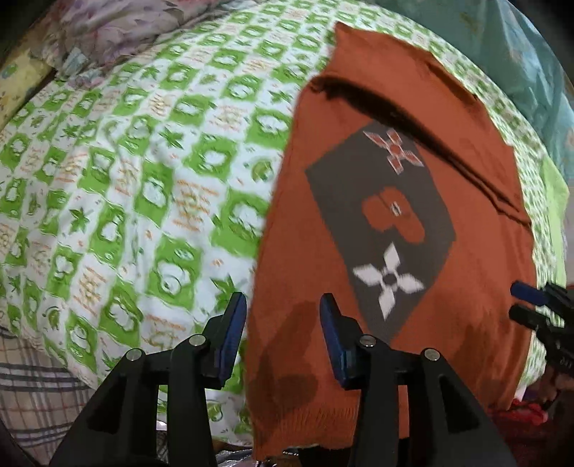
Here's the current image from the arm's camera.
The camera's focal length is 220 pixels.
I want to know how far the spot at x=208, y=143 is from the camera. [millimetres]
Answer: 162mm.
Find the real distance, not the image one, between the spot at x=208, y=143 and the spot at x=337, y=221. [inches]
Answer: 4.8in.
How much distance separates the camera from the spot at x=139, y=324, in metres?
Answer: 0.123m.
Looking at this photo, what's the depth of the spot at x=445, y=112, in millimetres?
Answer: 226mm.
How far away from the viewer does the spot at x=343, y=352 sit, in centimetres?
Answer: 7.2cm.
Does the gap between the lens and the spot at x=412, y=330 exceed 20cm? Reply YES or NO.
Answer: NO.
